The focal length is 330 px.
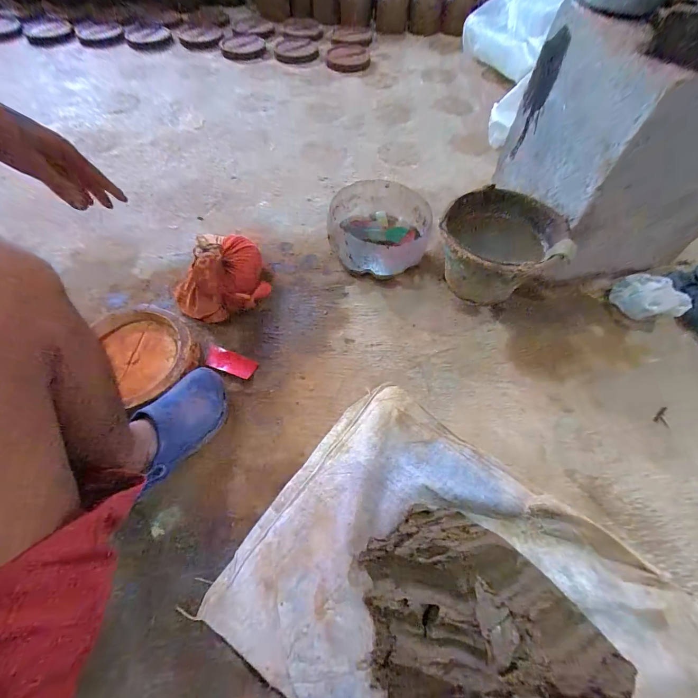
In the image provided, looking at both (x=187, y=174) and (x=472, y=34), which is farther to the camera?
(x=472, y=34)

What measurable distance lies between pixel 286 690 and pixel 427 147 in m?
1.375

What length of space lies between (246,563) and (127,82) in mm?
1704

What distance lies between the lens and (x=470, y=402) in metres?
0.652

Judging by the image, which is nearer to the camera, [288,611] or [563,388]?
[288,611]

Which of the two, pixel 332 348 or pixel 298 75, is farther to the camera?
pixel 298 75

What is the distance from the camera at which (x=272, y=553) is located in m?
0.507

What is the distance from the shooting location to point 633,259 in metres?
0.806

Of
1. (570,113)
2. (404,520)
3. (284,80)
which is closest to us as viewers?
(404,520)

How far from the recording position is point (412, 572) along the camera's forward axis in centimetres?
49.2

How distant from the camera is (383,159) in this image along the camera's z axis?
1093mm

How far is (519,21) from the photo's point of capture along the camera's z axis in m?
1.148

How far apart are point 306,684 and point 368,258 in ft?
2.371

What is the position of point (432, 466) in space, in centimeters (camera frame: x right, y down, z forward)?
(14.7, 20.7, 58.0)

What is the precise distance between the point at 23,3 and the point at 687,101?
263.0cm

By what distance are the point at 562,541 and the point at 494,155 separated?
1.115m

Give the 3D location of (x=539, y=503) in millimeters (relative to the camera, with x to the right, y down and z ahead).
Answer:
(310, 252, 538)

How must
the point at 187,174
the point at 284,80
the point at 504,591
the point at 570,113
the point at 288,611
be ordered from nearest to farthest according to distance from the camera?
the point at 504,591, the point at 288,611, the point at 570,113, the point at 187,174, the point at 284,80

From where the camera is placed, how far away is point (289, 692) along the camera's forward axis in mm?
430

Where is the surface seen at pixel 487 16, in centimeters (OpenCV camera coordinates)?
(47.9, -114.7, 113.9)

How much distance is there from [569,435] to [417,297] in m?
0.414

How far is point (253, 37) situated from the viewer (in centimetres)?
141.7

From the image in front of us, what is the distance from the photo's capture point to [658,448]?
60.5cm
